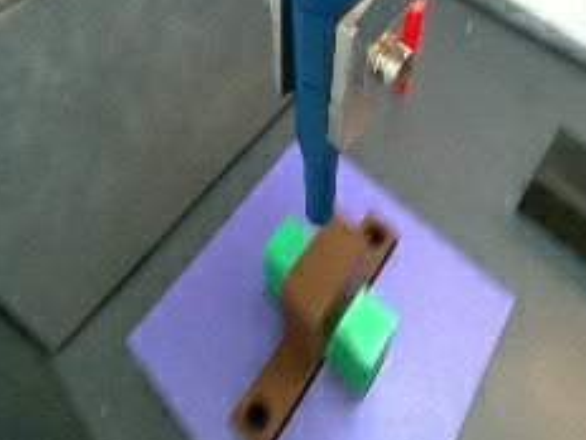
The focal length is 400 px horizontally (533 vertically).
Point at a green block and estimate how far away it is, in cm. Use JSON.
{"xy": [357, 347], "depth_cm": 26.1}
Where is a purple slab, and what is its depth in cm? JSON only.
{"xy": [213, 330], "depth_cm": 32.4}
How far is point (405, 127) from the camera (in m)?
0.498
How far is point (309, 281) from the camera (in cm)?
25.7
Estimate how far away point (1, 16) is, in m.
0.637
